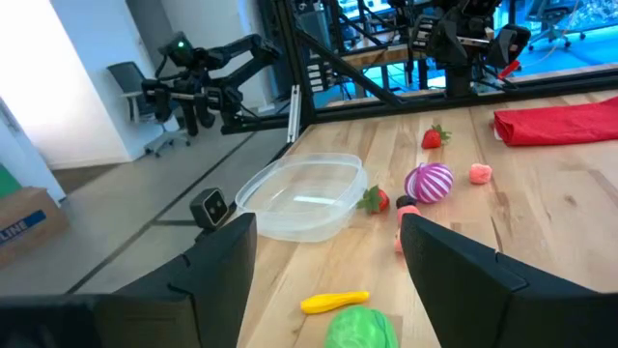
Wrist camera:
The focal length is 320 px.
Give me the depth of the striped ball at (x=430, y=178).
In camera coordinates, the striped ball at (x=430, y=178) has a depth of 39.0 centimeters.

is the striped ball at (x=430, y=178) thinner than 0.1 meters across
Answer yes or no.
Yes.

